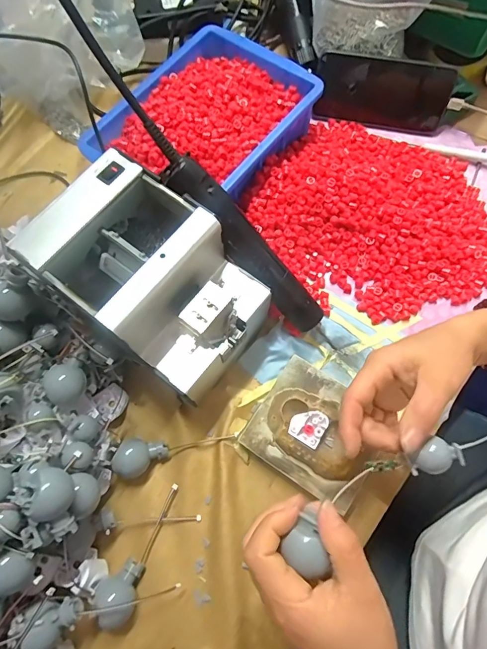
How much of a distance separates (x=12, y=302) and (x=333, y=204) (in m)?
0.341

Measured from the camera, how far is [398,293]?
1.437ft

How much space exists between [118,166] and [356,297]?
0.277m

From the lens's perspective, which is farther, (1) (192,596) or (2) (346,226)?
(2) (346,226)

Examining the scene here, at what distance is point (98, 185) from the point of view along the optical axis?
1.111ft

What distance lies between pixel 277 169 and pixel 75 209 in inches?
9.47

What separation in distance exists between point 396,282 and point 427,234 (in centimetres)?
6.6

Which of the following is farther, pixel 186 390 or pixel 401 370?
pixel 186 390

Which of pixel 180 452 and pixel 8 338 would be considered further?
pixel 180 452

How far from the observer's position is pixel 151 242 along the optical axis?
399mm

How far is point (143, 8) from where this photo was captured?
1.812ft

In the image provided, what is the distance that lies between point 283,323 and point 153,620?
30.1 cm

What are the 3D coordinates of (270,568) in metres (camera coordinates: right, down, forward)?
(0.015, 0.140, 0.229)

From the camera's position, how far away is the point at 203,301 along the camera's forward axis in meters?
0.341

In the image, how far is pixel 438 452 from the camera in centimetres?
27.0

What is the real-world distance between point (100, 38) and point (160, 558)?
0.621 metres

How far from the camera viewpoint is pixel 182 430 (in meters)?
0.404

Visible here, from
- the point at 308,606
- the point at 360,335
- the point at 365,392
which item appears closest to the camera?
the point at 308,606

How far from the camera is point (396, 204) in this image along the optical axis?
45.5 cm

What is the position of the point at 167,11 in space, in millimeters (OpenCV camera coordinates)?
(-104, -428, 545)

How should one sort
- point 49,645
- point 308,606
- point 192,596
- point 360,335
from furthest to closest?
point 360,335
point 192,596
point 49,645
point 308,606

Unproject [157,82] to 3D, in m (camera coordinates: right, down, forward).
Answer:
(-0.106, -0.299, 0.493)

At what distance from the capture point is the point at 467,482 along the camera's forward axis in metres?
0.455
